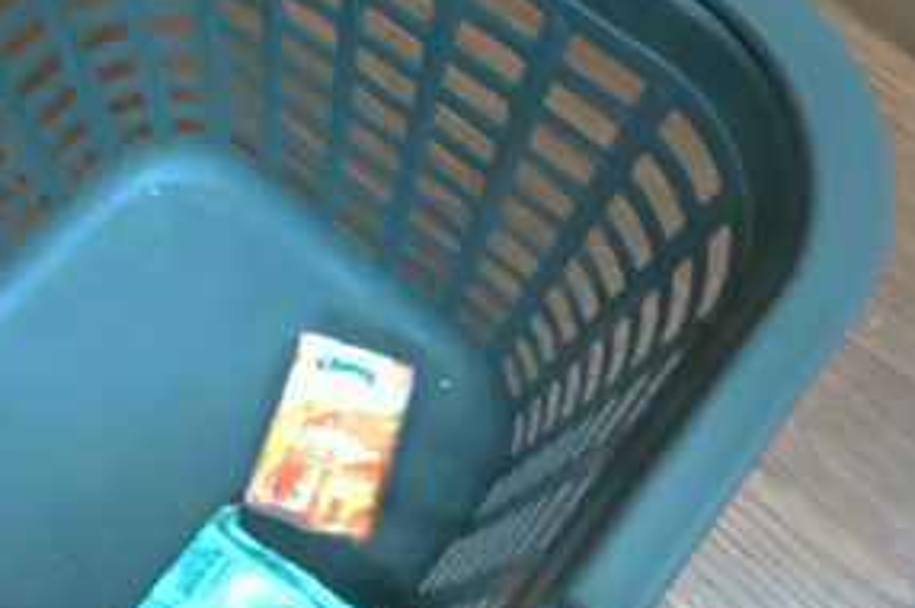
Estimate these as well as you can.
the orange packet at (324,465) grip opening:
2.0 inches
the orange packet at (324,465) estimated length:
2.9 inches
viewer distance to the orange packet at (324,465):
16.4 inches
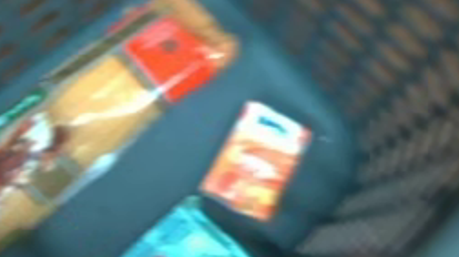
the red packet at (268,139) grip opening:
2.0 inches
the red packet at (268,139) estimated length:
3.0 inches
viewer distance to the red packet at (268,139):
16.8 inches
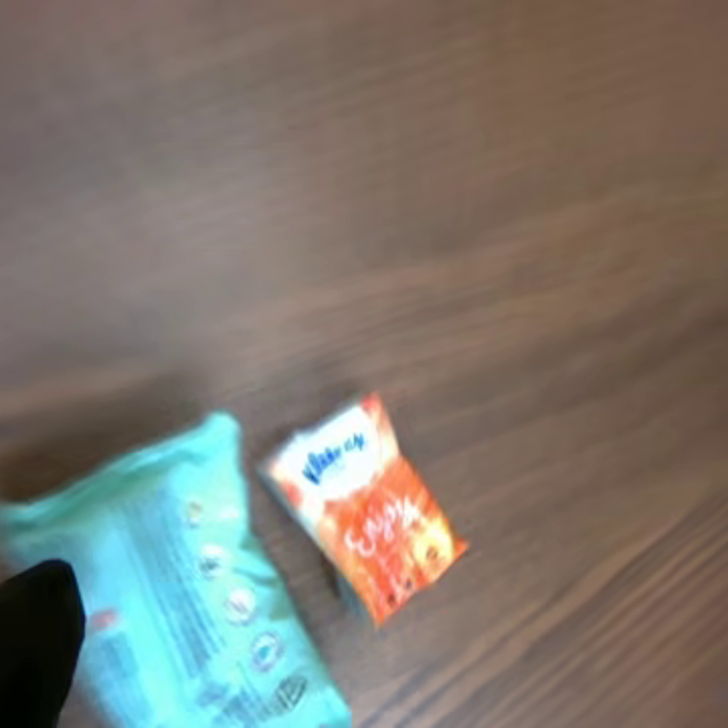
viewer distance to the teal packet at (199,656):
8.4 inches
